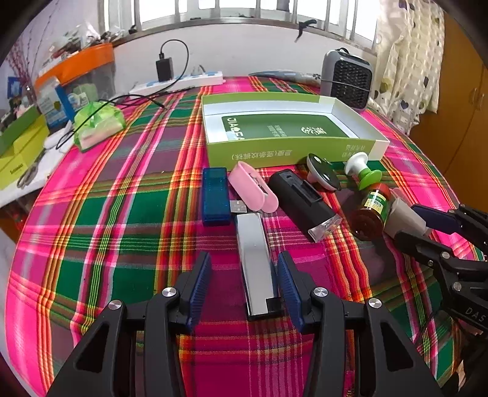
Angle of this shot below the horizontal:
49°
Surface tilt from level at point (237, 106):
84°
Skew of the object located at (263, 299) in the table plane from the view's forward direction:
9°
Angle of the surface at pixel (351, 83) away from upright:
10°
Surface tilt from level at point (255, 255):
4°
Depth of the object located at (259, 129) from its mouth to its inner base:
3.3 cm
